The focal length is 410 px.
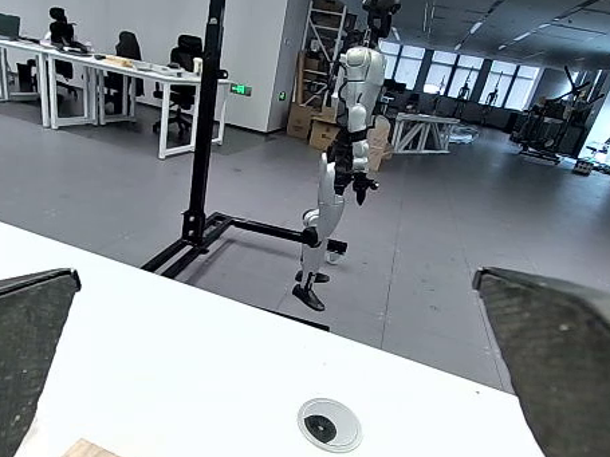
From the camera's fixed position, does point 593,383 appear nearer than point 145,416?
Yes

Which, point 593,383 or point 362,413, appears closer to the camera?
point 593,383

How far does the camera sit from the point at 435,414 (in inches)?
15.42

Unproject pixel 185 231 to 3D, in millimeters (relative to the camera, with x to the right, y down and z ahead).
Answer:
(-554, 13, 1858)

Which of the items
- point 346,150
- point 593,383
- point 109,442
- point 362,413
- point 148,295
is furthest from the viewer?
point 346,150

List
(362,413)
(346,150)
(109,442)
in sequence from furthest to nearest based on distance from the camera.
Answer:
(346,150), (362,413), (109,442)

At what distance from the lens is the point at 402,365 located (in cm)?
45.3

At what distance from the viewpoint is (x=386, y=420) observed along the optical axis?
0.372 metres

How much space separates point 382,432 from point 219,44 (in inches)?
62.83

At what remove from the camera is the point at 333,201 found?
1655 mm

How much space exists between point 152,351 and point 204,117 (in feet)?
4.787

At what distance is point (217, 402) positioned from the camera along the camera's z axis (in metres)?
0.350

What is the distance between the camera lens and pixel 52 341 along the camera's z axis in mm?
81

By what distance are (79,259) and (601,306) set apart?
1.857 ft

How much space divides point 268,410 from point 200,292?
0.196 meters

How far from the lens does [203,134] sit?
5.652 ft

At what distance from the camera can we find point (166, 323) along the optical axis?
433 mm

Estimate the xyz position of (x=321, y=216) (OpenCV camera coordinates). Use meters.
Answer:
(0.065, -0.048, 1.717)

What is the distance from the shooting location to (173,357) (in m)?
0.390

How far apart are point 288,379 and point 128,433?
0.154 m

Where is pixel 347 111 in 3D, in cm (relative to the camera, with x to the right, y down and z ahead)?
(15.5, -42.7, 154.8)

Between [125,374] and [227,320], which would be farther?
[227,320]

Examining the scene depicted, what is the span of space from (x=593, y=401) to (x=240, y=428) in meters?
0.319
